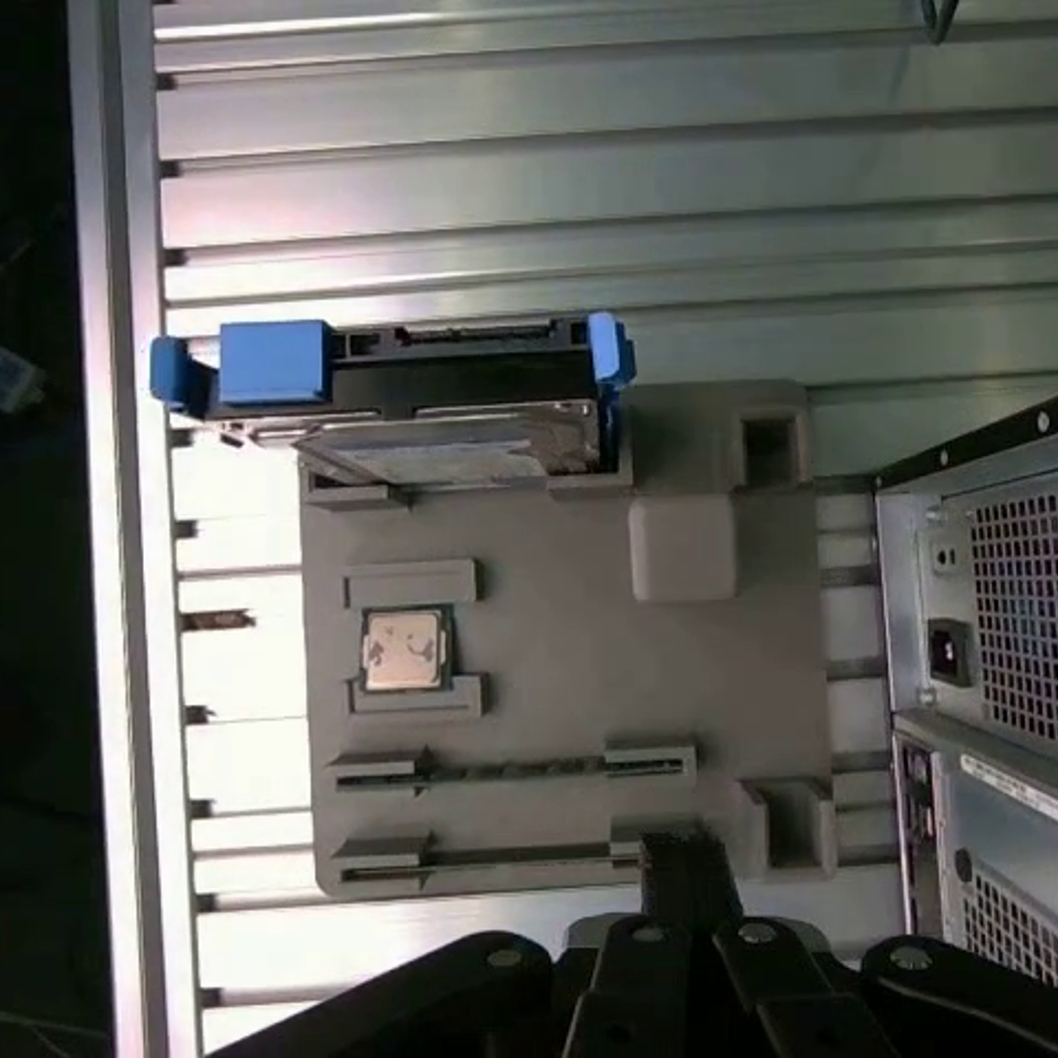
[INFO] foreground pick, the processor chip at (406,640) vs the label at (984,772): The label.
